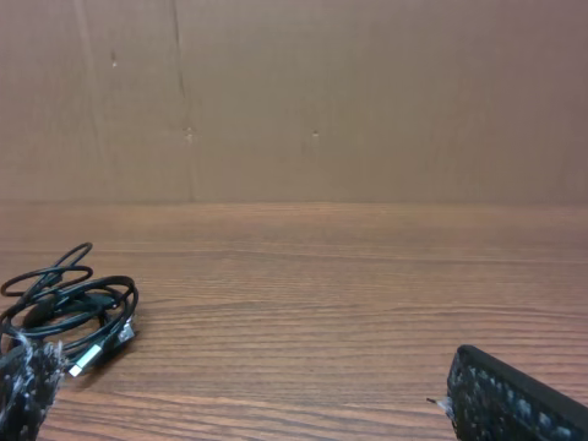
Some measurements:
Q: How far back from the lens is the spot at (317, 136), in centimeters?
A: Around 60.3 cm
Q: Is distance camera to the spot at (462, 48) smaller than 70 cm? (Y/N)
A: Y
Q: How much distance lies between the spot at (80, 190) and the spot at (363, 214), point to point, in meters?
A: Around 0.466 m
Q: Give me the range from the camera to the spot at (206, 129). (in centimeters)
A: Around 59.7 cm
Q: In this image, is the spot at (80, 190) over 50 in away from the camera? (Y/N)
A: N
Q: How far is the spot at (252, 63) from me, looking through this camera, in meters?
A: Around 0.558 m
